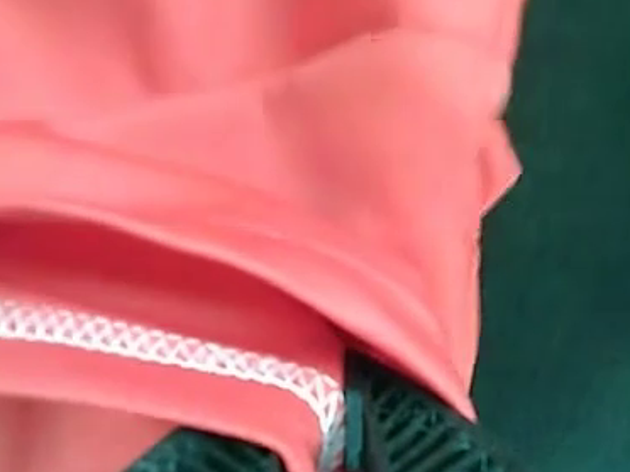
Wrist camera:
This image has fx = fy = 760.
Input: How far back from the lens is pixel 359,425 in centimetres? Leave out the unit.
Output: 11.6
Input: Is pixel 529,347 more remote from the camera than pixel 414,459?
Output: yes
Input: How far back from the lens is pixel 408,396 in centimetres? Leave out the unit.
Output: 11.4
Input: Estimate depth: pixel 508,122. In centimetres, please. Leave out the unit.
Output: 19.0
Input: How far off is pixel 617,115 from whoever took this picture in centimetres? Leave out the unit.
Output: 18.7
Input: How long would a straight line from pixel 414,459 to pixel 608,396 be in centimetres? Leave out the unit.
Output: 12.0
